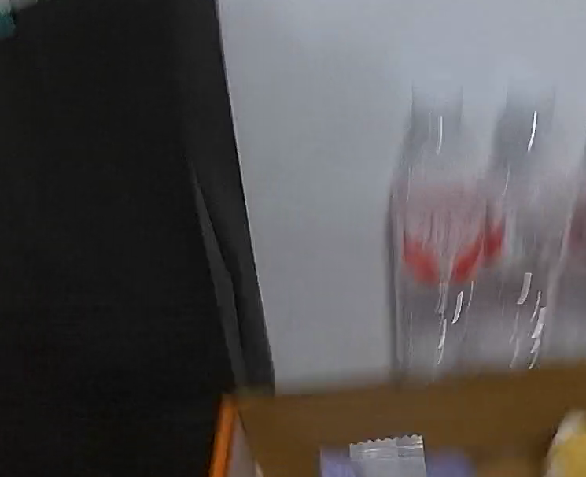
What's the z-distance of the open cardboard box at x=414, y=399 from the camera in cm? A rough figure will do. Number only. Answer: 34
